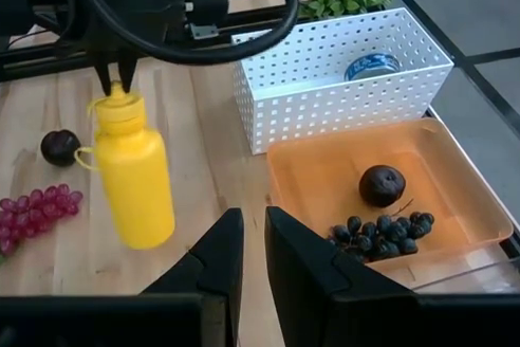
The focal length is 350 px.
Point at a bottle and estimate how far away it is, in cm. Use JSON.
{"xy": [129, 150], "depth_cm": 33.4}
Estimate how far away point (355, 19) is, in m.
0.534
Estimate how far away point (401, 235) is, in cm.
39.9
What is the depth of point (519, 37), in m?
1.987
